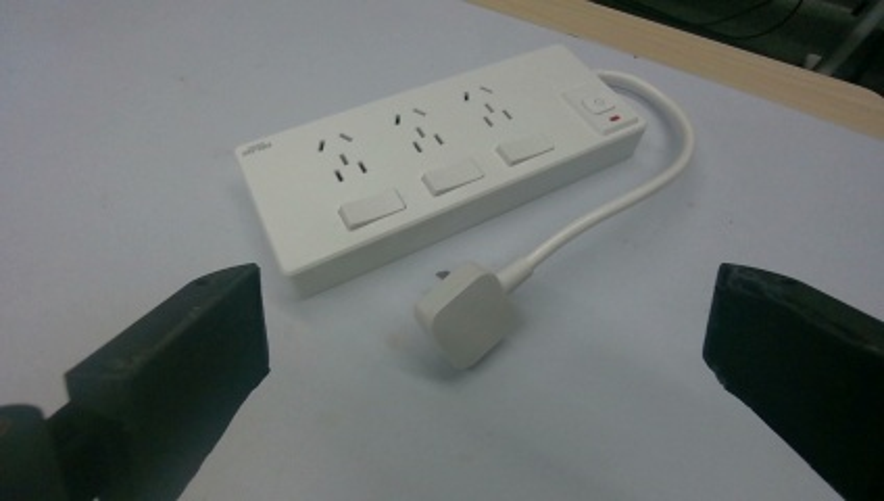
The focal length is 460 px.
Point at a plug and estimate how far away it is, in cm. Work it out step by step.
Position in the image: (465, 312)
Edge pixels: (436, 340), (500, 286)
Apparent size = sqrt((500 - 436)**2 + (340 - 286)**2) = 84 px
Real size ~ 3.4 cm
Depth = focal length * real size / apparent size = 460 * 3.4 / 84 = 18.6 cm
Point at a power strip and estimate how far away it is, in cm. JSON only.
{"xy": [378, 178], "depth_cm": 22.6}
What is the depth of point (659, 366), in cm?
20.6
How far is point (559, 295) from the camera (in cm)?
22.3
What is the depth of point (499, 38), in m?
0.337
